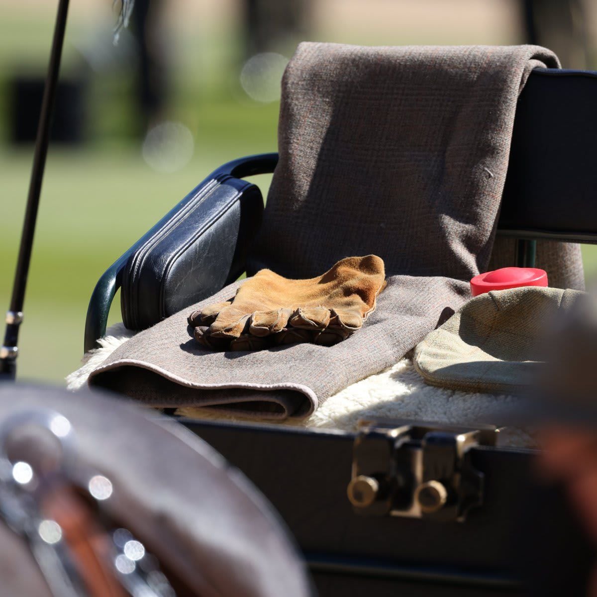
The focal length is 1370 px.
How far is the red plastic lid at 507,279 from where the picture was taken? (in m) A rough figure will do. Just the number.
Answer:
1.64
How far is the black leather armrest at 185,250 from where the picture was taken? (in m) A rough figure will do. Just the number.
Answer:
1.68
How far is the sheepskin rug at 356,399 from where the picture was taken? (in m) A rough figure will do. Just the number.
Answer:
1.43
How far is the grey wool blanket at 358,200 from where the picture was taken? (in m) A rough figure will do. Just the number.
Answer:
1.88
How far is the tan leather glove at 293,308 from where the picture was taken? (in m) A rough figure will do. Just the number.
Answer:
1.61
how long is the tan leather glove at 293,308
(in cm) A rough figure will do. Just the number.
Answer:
23
